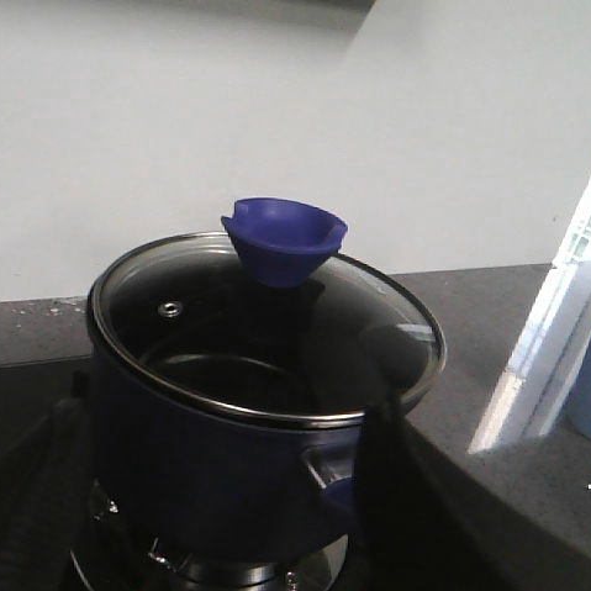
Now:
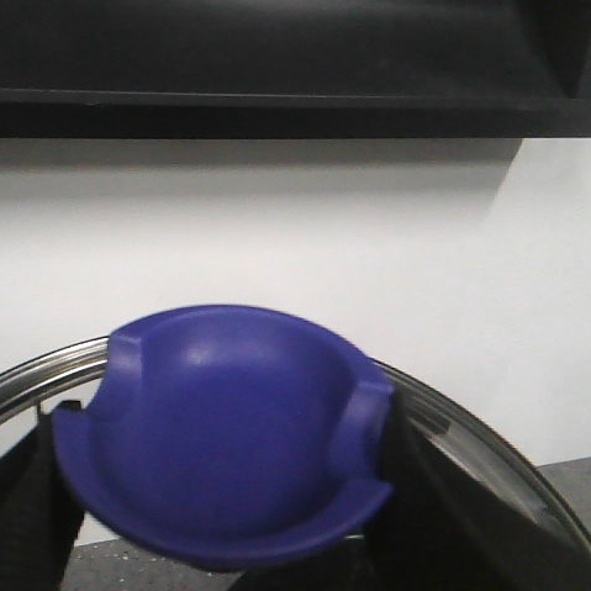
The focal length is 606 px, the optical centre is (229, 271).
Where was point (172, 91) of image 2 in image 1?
out of view
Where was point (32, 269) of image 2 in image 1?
out of view
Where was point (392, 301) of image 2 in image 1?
[262, 117]
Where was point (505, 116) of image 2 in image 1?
out of view
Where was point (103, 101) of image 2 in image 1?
out of view
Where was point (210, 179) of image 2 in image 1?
out of view
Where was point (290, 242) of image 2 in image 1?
[179, 49]
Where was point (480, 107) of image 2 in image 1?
out of view
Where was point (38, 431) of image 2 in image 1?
on the gripper
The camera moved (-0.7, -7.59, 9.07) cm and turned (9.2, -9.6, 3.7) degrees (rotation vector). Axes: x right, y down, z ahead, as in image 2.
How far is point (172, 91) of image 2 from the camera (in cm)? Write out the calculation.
Match in image 1: out of view, so can't triangulate
Estimated depth ≈ 29.5 cm
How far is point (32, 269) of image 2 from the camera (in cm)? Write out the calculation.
Match in image 1: out of view, so can't triangulate
Estimated depth ≈ 37.3 cm
